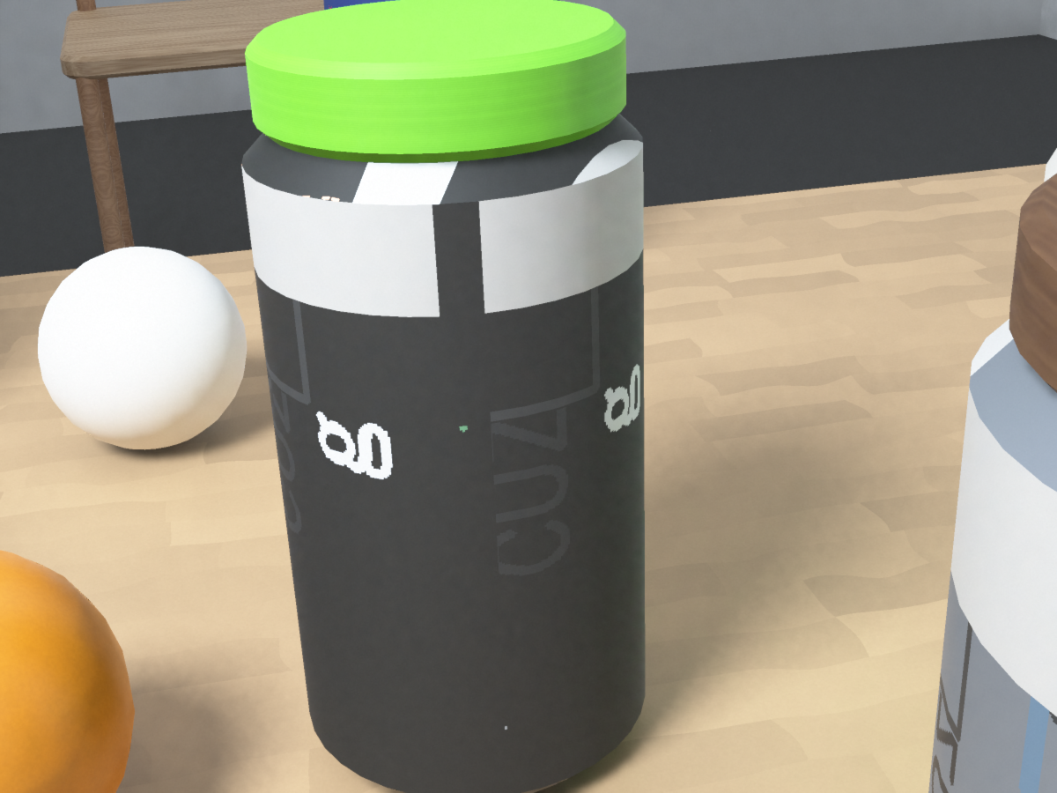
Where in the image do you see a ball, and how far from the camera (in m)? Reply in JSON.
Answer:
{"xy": [142, 348], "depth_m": 0.374}

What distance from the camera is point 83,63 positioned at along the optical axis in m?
1.84

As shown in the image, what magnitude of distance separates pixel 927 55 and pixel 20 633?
12.836 ft

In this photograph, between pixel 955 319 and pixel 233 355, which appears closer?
pixel 233 355

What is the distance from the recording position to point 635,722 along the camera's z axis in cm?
27.6

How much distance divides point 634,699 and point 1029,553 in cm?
14.6

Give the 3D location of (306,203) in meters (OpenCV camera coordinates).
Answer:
(-0.034, -0.030, 0.218)

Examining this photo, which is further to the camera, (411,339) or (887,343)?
(887,343)

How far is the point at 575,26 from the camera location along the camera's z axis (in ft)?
0.75

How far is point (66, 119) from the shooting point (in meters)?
3.46

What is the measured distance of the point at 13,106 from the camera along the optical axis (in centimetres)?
341.5

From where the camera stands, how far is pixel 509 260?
217mm

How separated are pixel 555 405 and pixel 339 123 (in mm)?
56

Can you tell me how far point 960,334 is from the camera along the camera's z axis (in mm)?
462

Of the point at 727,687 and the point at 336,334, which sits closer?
the point at 336,334

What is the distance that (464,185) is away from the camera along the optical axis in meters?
0.21

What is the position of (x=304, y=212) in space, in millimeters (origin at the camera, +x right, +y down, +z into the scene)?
(-34, -28, 219)

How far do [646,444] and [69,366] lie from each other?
15.8 cm
